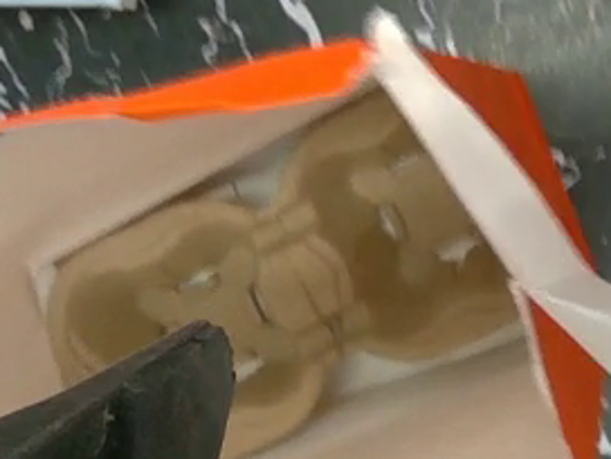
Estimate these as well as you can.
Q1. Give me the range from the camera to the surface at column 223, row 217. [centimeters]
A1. about 42.7 cm

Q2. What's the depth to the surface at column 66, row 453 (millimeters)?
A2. about 102 mm

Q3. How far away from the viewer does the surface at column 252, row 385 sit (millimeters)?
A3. about 437 mm

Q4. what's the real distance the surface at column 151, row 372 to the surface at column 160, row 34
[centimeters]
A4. about 34.8 cm

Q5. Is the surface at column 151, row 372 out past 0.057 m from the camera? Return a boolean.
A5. true

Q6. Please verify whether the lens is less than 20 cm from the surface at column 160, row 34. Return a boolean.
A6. false

